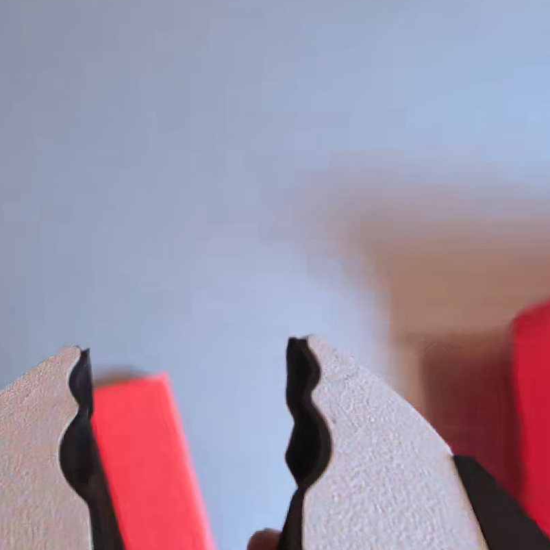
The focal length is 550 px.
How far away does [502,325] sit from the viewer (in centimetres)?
24.8

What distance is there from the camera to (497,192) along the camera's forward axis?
0.268m

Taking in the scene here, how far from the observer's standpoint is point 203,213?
0.231m

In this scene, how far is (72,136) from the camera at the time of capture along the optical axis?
0.227 m

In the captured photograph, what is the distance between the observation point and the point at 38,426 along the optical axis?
8.9 centimetres

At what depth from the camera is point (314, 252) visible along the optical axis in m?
0.237

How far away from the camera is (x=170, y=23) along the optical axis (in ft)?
0.836
